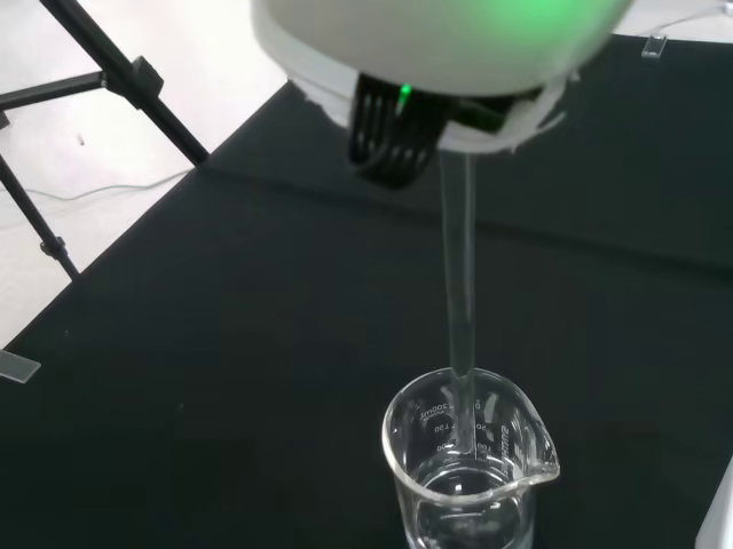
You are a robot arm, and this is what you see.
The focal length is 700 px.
distance camera the point at (292, 284)
(Unit: centimetres) Answer in a sentence. From where the picture was taken, the point at (292, 284) is about 51.7cm away.
Could you figure out which of the point at (434, 283) and the black tripod leg at pixel (104, 80) is farther away? Answer in a sentence. Of the point at (434, 283) and the black tripod leg at pixel (104, 80), the one farther from the camera is the black tripod leg at pixel (104, 80).
In the actual world, the point at (203, 212) is how far from the black tripod leg at pixel (104, 80)? (Unit: centimetres) Answer in a sentence. The direct distance between the point at (203, 212) and the black tripod leg at pixel (104, 80) works out to 15.3cm.
